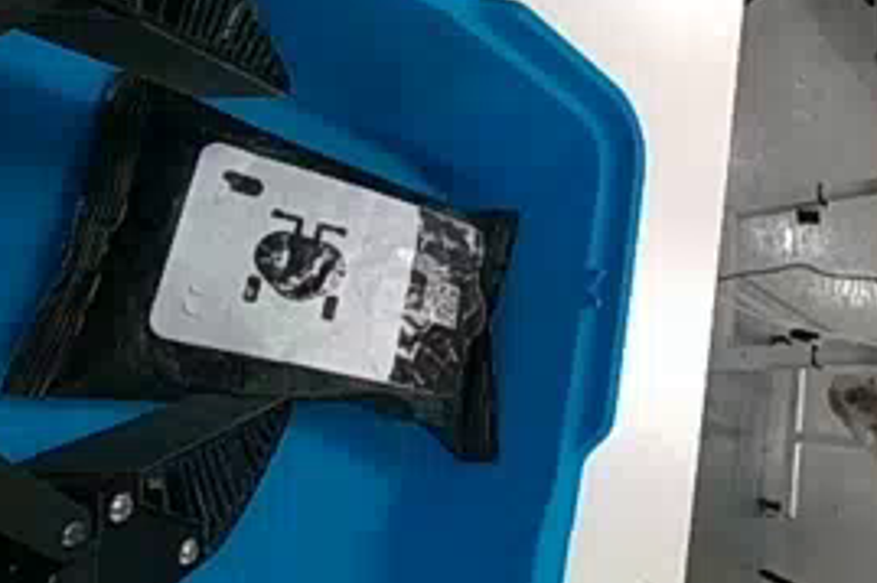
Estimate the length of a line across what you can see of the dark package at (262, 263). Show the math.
Real size ≈ 12.7 cm
Endpoints: (72, 236), (498, 297)
Apparent size = √((498 − 72)² + (297 − 236)²) = 430 px
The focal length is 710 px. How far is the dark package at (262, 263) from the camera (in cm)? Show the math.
Distance = focal length × real size ÷ apparent size = 710 × 12.7 ÷ 430 = 21.0 cm
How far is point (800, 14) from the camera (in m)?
2.543
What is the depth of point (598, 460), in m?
0.345
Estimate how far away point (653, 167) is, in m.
0.405
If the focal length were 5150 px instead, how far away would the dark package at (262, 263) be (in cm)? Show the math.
Distance = focal length × real size ÷ apparent size = 5150 × 12.7 ÷ 430 = 152.1 cm
